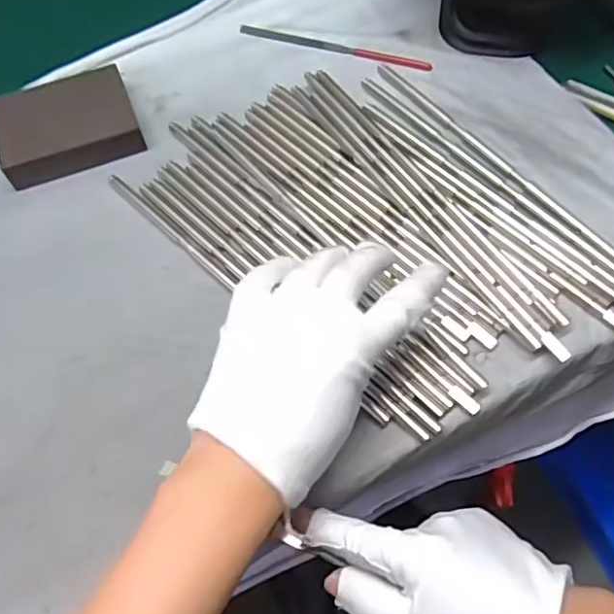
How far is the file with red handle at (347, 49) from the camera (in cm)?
48.6
